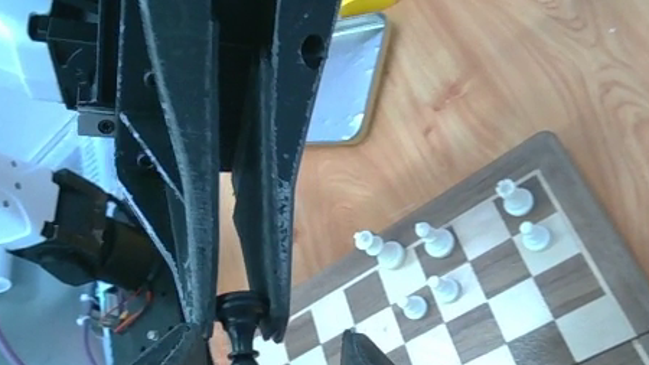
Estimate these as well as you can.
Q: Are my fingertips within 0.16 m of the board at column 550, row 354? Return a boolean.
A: False
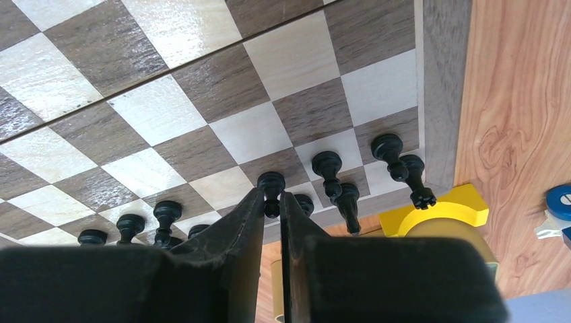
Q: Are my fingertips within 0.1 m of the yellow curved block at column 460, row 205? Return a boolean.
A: False
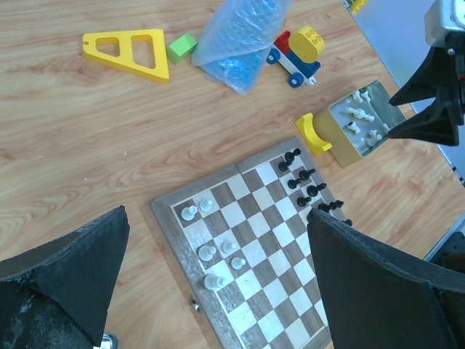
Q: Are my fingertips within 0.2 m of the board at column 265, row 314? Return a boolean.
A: False
